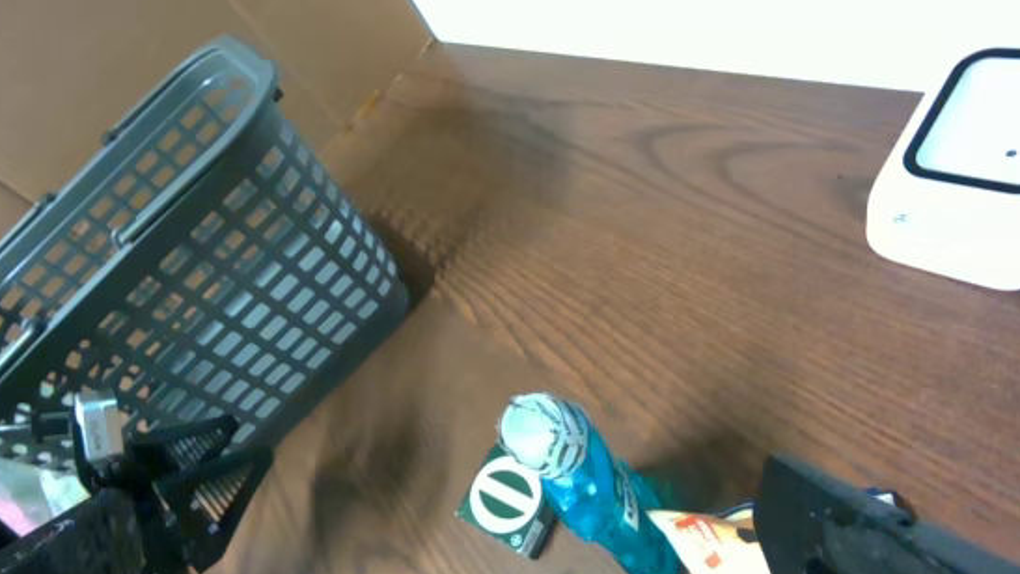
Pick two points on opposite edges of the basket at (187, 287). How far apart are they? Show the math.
Physical size: about 36.4 cm
Opposite edges: (45, 200), (281, 436)
Size in pixels = sqrt((281 - 45)^2 + (436 - 200)^2) = 334 px
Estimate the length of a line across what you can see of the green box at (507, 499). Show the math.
Physical size: about 6.5 cm
Opposite edges: (474, 479), (551, 525)
Size in pixels = sqrt((551 - 474)^2 + (525 - 479)^2) = 90 px
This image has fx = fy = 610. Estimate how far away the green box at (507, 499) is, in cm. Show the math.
Depth = focal length * physical size / size in pixels = 610 * 6.5 / 90 = 44.1 cm
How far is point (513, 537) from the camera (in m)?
0.42
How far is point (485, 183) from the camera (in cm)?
70.0
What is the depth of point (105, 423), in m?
0.39
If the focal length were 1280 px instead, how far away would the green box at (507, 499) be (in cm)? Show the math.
Depth = focal length * physical size / size in pixels = 1280 * 6.5 / 90 = 92.4 cm
